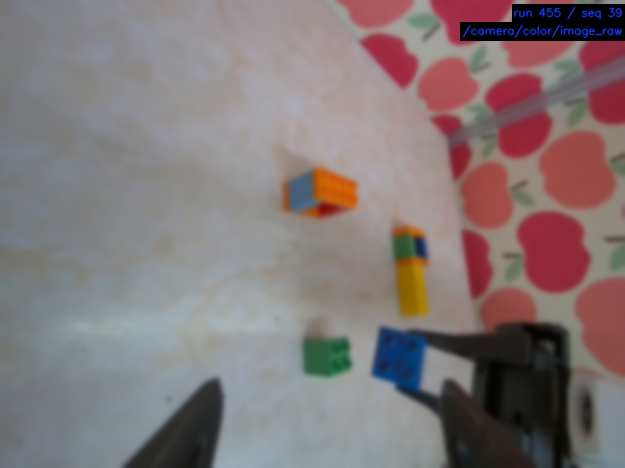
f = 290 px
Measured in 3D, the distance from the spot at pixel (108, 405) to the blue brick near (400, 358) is 19.0 cm.
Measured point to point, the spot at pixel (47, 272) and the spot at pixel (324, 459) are 29.1 cm apart.
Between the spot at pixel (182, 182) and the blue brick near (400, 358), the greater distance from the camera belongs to the spot at pixel (182, 182).
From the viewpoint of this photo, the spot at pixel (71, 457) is 18.3 cm away.
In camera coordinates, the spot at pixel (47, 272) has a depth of 19.1 cm.
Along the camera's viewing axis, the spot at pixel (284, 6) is 41.2 cm out.
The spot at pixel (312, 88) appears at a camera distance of 42.3 cm.
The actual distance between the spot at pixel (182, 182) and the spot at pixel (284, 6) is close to 31.1 cm.
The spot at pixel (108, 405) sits 19.9 cm from the camera.
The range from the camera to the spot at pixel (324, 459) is 31.0 cm.
